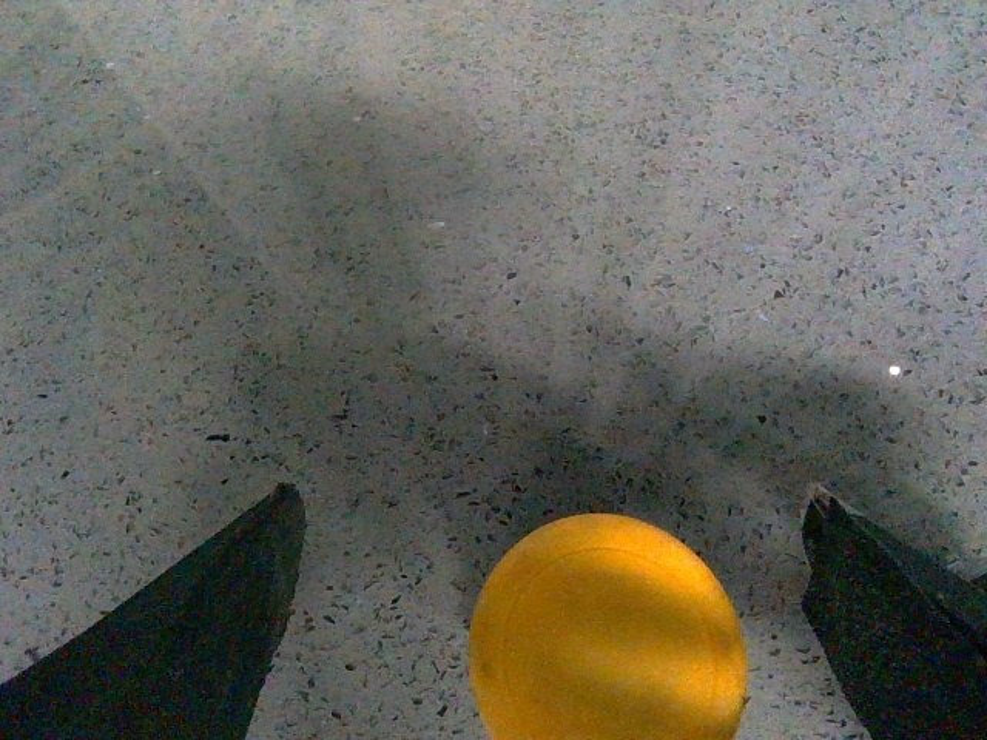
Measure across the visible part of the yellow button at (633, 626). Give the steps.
Physical span ≈ 3.6 cm
Edges: (471, 626), (739, 626)
Apparent span = 739 - 471 = 268 px
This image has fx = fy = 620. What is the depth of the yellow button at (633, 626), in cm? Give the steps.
Distance from the camera = focal length × physical span / apparent span = 620 × 3.6 / 268 = 8.3 cm
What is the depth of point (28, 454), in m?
0.176
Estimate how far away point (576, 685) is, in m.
0.077
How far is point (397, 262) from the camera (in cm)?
19.6
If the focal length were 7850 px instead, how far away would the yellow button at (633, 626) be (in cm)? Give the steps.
Distance from the camera = focal length × physical span / apparent span = 7850 × 3.6 / 268 = 105.4 cm
